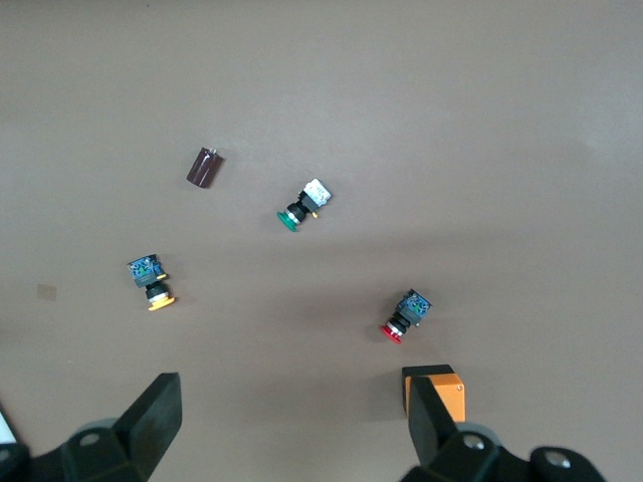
Q1. Quick check: width of the maroon cylinder located at (208, 161) in metres?
A1. 0.032

Q2. Please estimate the real-world length of the maroon cylinder located at (208, 161), taking its longest visible dimension. Use metres.
A2. 0.056

